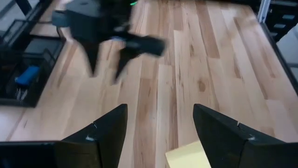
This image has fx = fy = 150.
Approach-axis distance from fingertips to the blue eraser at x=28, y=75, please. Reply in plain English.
About 0.192m, forward only.
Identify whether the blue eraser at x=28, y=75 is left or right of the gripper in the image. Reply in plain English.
I'm going with left.
